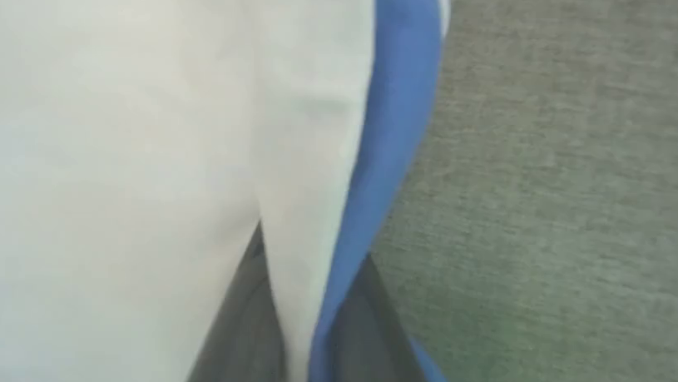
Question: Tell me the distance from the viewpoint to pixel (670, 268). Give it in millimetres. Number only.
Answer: 88

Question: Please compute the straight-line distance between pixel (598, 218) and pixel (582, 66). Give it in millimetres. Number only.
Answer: 31

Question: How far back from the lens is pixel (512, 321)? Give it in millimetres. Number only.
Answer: 96

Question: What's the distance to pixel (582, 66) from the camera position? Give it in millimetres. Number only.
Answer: 83

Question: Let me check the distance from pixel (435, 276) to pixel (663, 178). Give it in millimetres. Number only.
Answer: 48

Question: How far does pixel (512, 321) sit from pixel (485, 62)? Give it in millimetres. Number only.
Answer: 56

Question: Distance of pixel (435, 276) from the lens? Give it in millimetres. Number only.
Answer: 97

